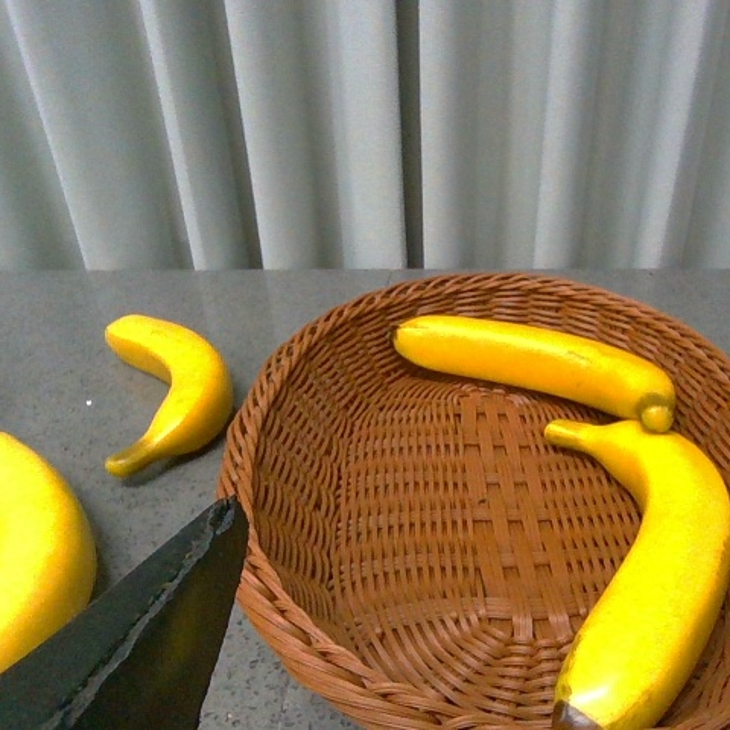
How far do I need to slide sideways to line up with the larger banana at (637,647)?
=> Right: 6.1cm
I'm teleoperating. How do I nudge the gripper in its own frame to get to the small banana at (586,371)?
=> Right: 8.6cm / down: 10.7cm / forward: 23.1cm
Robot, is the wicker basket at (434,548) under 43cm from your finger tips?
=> Yes
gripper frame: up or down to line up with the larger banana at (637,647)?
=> Down
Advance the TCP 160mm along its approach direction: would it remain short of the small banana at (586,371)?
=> Yes
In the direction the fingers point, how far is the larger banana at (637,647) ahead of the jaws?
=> 4.9cm
